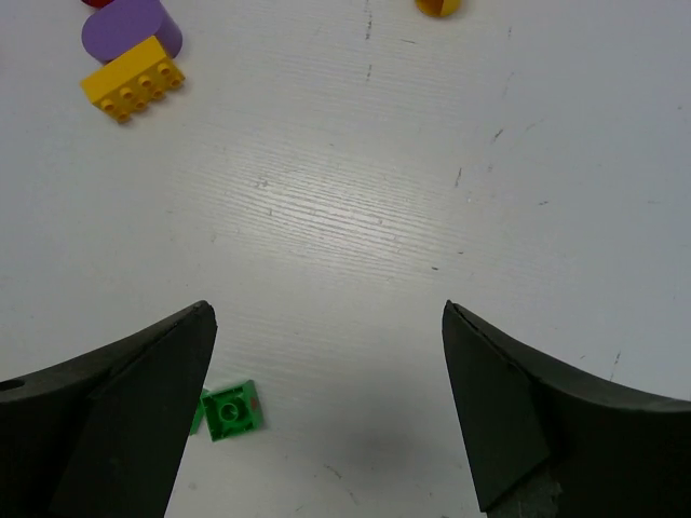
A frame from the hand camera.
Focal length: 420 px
[request] If I'm looking through this camera, how far away is the yellow lego near column 121, row 89?
[reply] 0.298 m
[request] what sideways move puts the gripper in line with the yellow lego near column 121, row 89?
[reply] 0.155 m to the left
